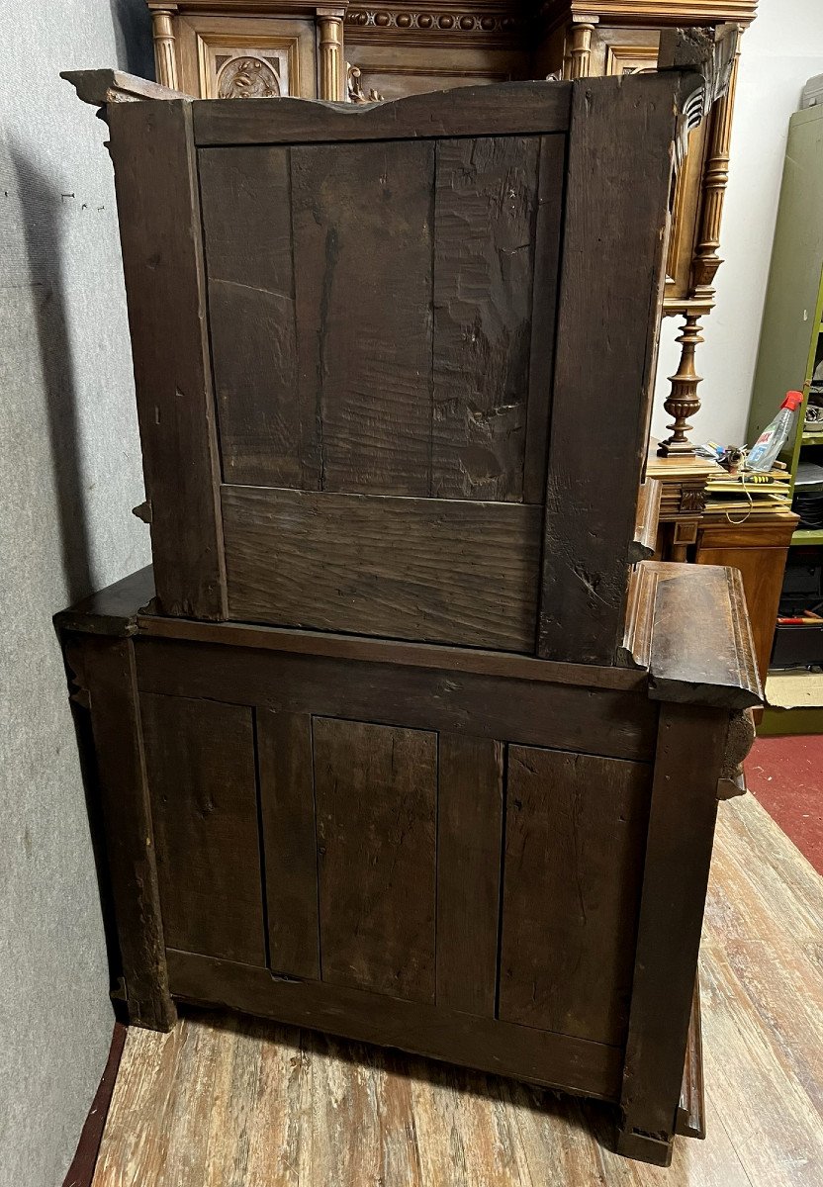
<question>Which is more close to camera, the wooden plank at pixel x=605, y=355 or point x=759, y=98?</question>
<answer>The wooden plank at pixel x=605, y=355, by the look of it.</answer>
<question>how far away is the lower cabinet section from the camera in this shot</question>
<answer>It's roughly 6.8 ft from the lens.</answer>
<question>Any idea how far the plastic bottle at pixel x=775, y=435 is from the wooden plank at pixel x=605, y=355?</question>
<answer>That's roughly 7.1 ft.</answer>
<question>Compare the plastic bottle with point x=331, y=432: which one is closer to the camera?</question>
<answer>Point x=331, y=432 is the nearer one.</answer>
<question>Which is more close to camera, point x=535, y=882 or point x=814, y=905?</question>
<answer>Looks like point x=535, y=882.</answer>
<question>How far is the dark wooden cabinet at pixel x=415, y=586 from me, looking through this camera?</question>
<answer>Looks like 6.2 ft.</answer>
